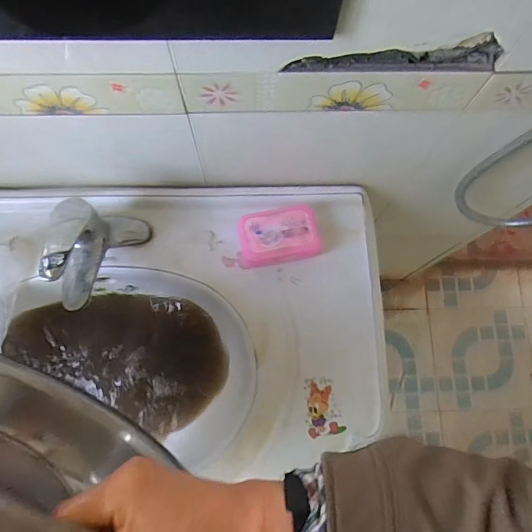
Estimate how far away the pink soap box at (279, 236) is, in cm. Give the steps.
Edge pixels: (239, 243), (318, 228)
True size: about 11.3 cm
Apparent size = sqrt((318 - 239)^2 + (243 - 228)^2) = 80 px
Focal length: about 420 px
Distance from the camera = focal length * true size / apparent size = 420 * 11.3 / 80 = 59.3 cm
